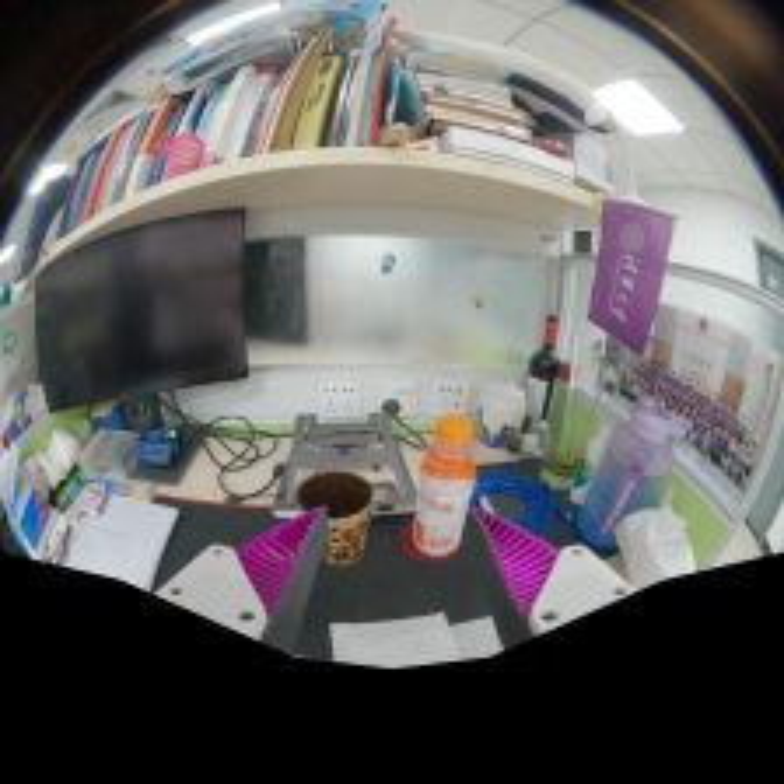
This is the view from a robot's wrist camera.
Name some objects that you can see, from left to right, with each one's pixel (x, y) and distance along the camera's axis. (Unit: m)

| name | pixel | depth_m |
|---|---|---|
| patterned paper cup | [344, 495] | 0.379 |
| red coaster | [407, 537] | 0.396 |
| white paper sheet | [425, 638] | 0.245 |
| orange juice bottle | [446, 484] | 0.313 |
| book | [460, 141] | 0.258 |
| blue coiled cable | [540, 502] | 0.451 |
| dark wine bottle | [544, 362] | 0.578 |

